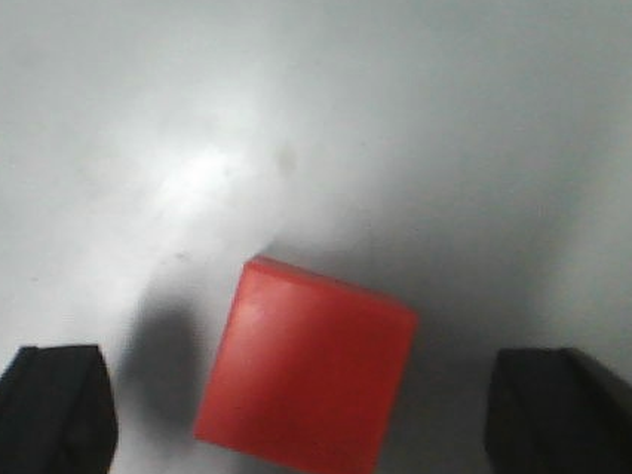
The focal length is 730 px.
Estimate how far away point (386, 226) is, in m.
0.176
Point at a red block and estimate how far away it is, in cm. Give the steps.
Pixel: (315, 346)
Endpoints: (280, 462), (335, 281)
Apparent size = √((335 − 280)² + (462 − 281)²) = 189 px
Actual size ≈ 3.4 cm
Distance = focal length × actual size / apparent size = 730 × 3.4 / 189 = 13.1 cm
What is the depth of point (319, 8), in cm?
17.6
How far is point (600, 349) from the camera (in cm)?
17.2
